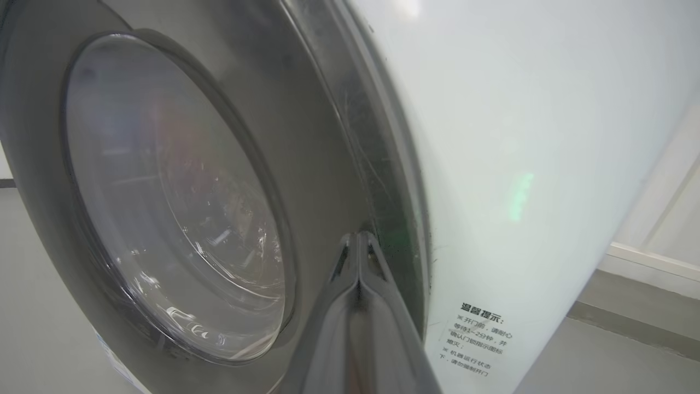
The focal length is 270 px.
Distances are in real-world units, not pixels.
I'm wondering how far pixel column 647, row 160 is from pixel column 634, row 44. No need to be exact. -> 44 mm
Find the depth of pixel column 634, row 44. No need to be exact. -> 94 mm
Please tell me the depth of pixel column 647, row 160 as seen from the camera. No need to be exact. -> 98 mm
